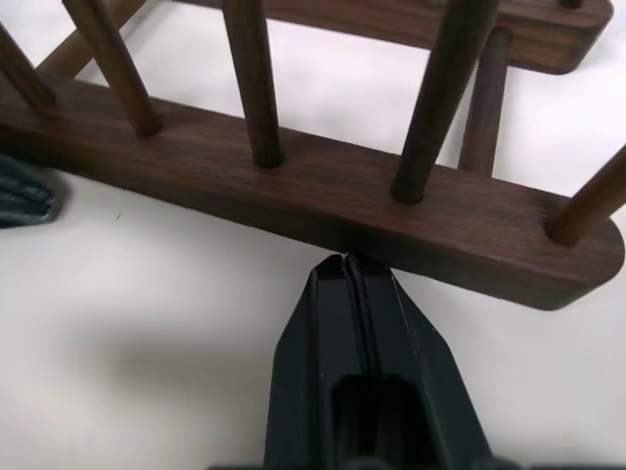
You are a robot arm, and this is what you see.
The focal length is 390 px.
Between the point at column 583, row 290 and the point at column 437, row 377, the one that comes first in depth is the point at column 437, row 377.
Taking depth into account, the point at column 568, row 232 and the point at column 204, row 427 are 9.0 centimeters apart.
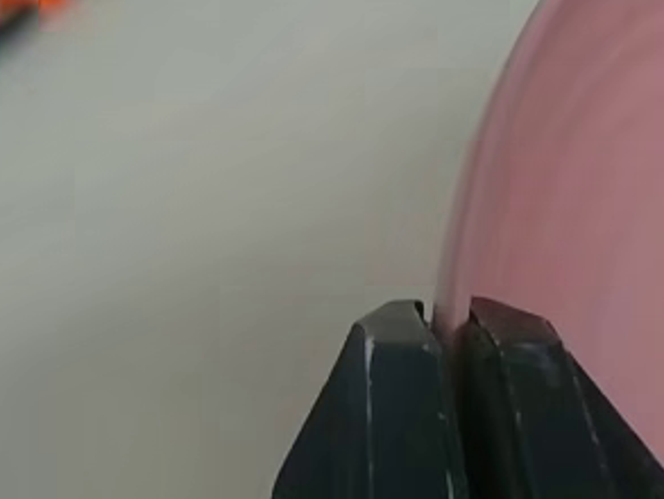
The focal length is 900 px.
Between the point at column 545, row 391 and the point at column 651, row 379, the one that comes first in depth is the point at column 545, row 391.
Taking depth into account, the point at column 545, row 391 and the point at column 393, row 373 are 1.3 centimeters apart.
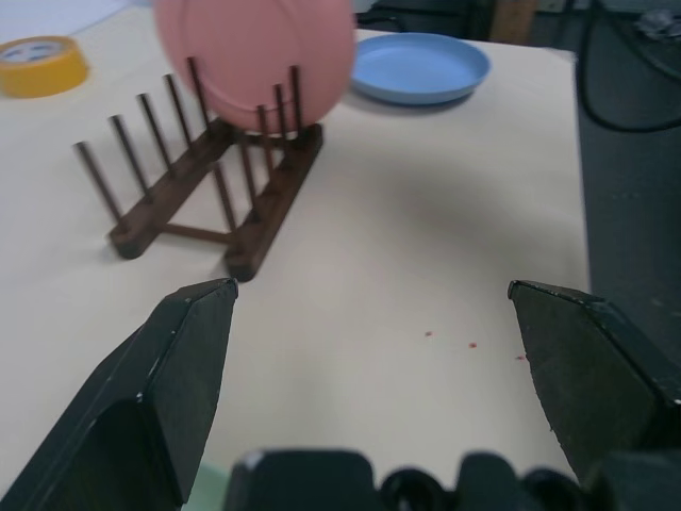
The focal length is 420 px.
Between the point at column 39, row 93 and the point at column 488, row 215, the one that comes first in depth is the point at column 488, row 215.
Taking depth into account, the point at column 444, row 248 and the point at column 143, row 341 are 28.3 centimeters apart.
